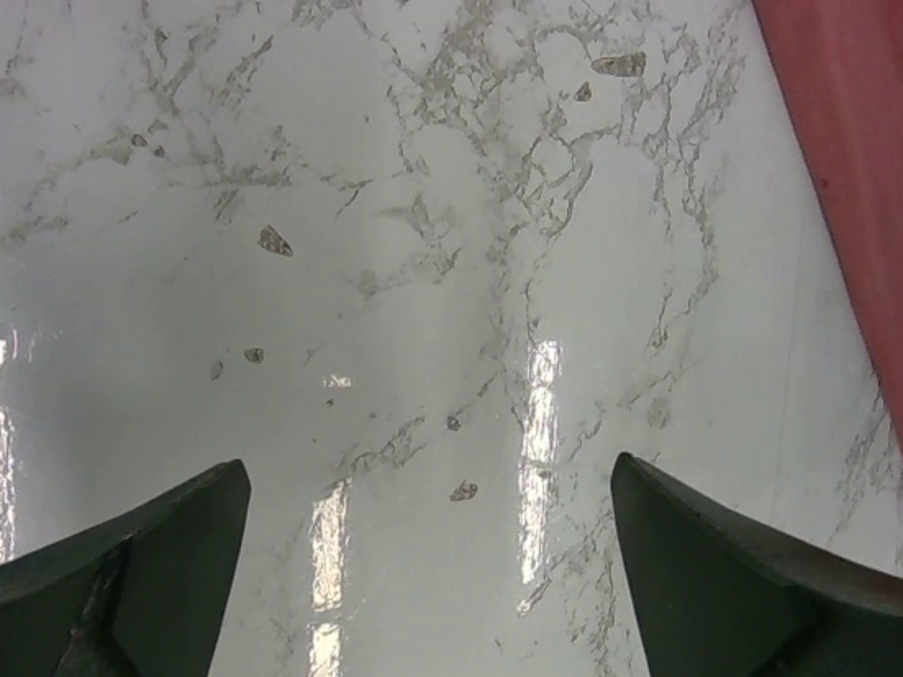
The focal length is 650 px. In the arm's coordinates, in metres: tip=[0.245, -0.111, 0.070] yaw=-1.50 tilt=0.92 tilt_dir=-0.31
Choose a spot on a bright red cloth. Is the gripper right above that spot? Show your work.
Bright red cloth: pixel (859, 64)
Spot straight below the gripper: (344, 445)
Offset right in the image ≈ 0.243 m
Offset up in the image ≈ 0.161 m
Image right, in the arm's axes = (cos(yaw), sin(yaw)) = (cos(-1.50), sin(-1.50)) = (0.071, -0.997)
Image up, in the arm's axes = (-sin(yaw), cos(yaw)) = (0.997, 0.071)
Move = offset right × image right + offset up × image up = 0.243 × (0.071, -0.997) + 0.161 × (0.997, 0.071) = (0.178, -0.231) m
New position = tip + move = (0.245, -0.111) + (0.178, -0.231) = (0.423, -0.342) m
Distance to move = √(0.178² + (-0.231)²) = 0.292 m
Lined up (within 0.02 m)? 0.292 ≥ 0.02, so no
